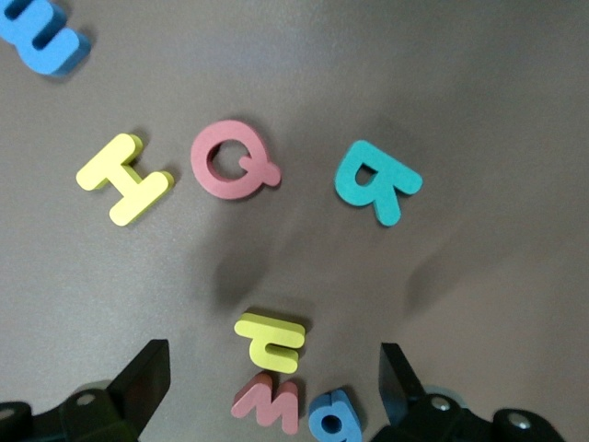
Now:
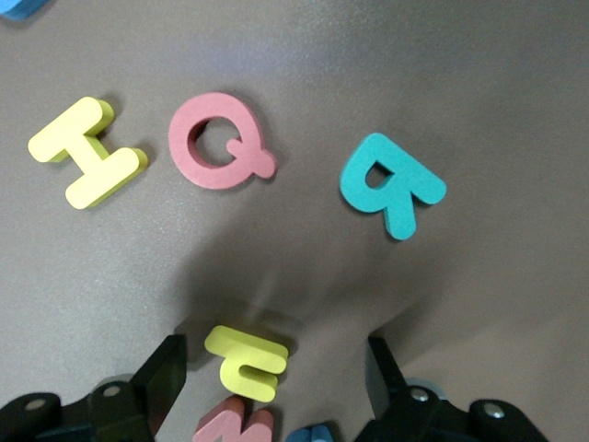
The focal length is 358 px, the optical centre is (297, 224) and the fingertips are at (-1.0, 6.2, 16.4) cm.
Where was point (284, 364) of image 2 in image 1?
[302, 340]
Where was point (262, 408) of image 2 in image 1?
[288, 379]
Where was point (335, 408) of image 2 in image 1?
[349, 374]
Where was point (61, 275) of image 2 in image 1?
[108, 283]
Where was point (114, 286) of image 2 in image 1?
[153, 288]
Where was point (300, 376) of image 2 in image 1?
[317, 349]
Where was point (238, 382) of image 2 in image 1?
[265, 358]
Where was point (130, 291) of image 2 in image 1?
[167, 291]
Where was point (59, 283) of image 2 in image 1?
[107, 289]
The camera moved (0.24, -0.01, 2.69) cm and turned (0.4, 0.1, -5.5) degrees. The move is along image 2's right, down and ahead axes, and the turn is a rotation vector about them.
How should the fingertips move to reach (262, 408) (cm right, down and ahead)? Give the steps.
Same point in image 1: (288, 379)
Lens distortion: small
Corrected for the turn = (288, 379) rotated by (-0.4, -0.1, 5.5) degrees = (272, 380)
Shift in y = 380 - 408 = -28 px
Pixels from centre = 380 - 224 = 156 px
Depth = (focal length × move down - pixels from centre × move ahead) / shift = (358 × (-0.01) - 156 × 2.69) / (-28) = (-3.58 - 419.64) / (-28) = -423.22 / (-28) = 15.1 cm
Right of the camera = (x - centre x) × depth / focal length = (262 - 297) × 15.1 / 358 = -1.5 cm
Down from the camera = (y - centre y) × depth / focal length = (408 - 224) × 15.1 / 358 = 7.8 cm
From the fingertips = (right, down, depth) - fingertips = (-1.5, 7.8, 15.1) - (-1.0, 6.2, 16.4) = (-0.5, 1.6, -1.3) cm
Between the fingers? maybe
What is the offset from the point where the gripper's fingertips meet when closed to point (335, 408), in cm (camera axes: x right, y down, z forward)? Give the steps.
Same point in image 1: (349, 374)
Lens distortion: small
Corrected for the turn = (349, 374) rotated by (-0.4, -0.1, 5.5) degrees = (334, 381)
Shift in y = 381 - 408 = -27 px
Pixels from centre = 381 - 224 = 157 px
Depth = (focal length × move down - pixels from centre × move ahead) / shift = (358 × (-0.01) - 157 × 2.69) / (-27) = (-3.58 - 422.33) / (-27) = -425.91 / (-27) = 15.8 cm
Right of the camera = (x - centre x) × depth / focal length = (335 - 297) × 15.8 / 358 = 1.7 cm
Down from the camera = (y - centre y) × depth / focal length = (408 - 224) × 15.8 / 358 = 8.1 cm
From the fingertips = (right, down, depth) - fingertips = (1.7, 8.1, 15.8) - (-1.0, 6.2, 16.4) = (2.7, 1.9, -0.6) cm
Between the fingers? no
